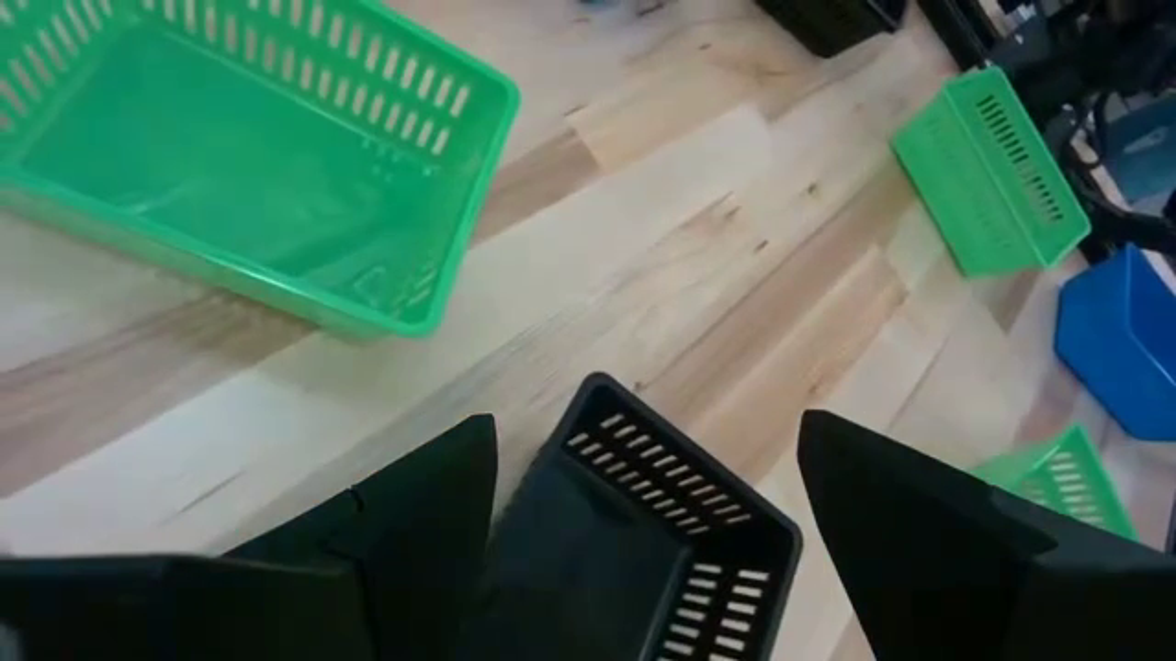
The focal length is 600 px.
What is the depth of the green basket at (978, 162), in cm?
43.3
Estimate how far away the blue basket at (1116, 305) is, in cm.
52.0
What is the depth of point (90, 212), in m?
0.153
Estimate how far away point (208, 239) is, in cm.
21.4
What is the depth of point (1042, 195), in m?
0.491
